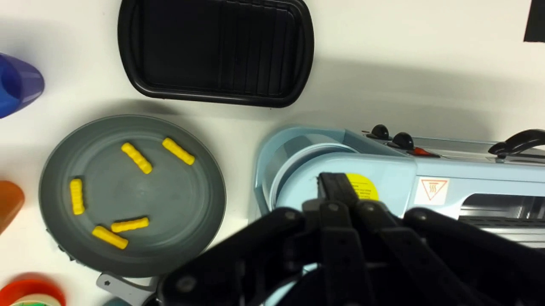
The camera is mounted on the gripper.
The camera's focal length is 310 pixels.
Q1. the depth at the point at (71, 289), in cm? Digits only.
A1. 50.8

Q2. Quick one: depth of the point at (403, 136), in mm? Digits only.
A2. 372

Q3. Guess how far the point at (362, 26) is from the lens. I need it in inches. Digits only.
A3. 18.5

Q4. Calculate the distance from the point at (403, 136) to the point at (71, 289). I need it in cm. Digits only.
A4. 55.6

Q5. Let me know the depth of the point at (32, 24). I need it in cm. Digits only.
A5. 40.3

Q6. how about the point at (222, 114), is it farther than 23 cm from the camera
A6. Yes

